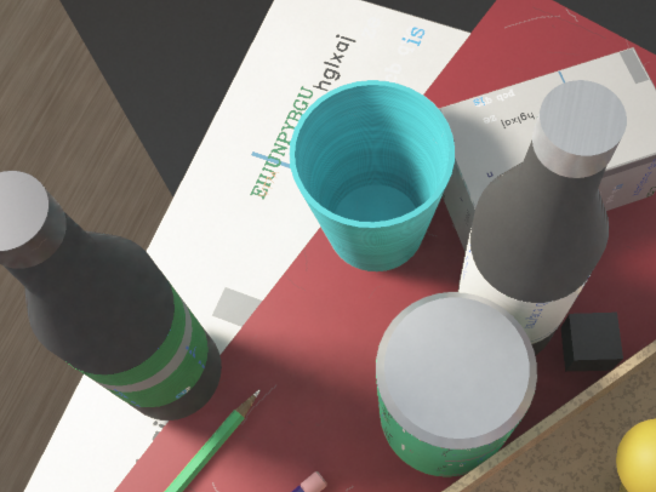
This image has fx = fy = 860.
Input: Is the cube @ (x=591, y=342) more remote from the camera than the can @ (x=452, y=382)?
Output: yes
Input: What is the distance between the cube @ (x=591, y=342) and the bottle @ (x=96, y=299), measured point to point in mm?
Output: About 271 mm apart.
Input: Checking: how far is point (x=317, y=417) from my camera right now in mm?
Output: Close to 495 mm.
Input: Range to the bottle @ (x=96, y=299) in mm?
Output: About 349 mm from the camera.
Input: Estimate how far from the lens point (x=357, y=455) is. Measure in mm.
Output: Around 485 mm.
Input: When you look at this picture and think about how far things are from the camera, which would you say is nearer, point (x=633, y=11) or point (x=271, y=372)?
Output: Should be point (x=271, y=372).
